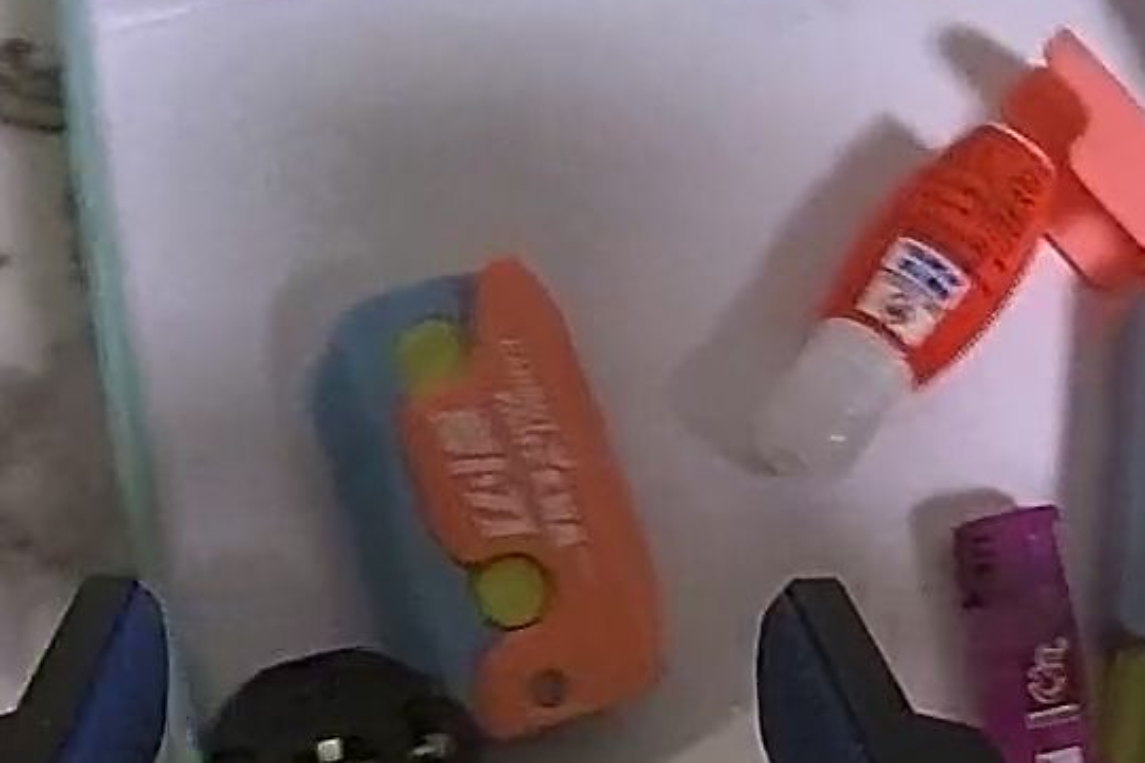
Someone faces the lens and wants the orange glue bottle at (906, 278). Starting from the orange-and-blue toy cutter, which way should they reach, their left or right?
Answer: left
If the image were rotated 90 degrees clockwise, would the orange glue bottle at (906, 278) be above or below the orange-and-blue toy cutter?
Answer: below
